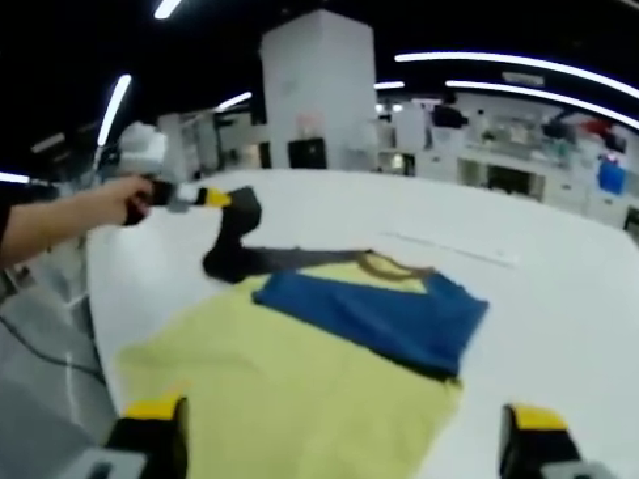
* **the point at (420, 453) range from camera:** 15.9 cm
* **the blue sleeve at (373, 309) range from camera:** 33.8 cm
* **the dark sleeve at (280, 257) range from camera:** 51.2 cm
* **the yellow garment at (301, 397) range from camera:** 23.0 cm
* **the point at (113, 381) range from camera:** 24.8 cm
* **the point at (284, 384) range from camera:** 24.7 cm
